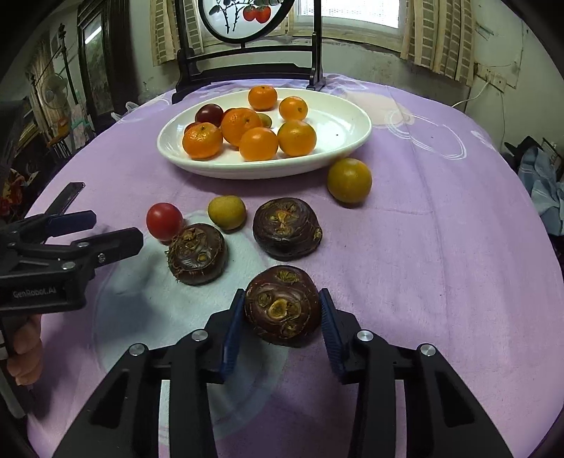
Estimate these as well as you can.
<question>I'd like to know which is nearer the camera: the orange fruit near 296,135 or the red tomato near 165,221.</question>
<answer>red tomato</answer>
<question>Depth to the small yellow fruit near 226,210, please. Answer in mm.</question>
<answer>146</answer>
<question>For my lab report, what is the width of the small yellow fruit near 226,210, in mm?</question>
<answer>28</answer>
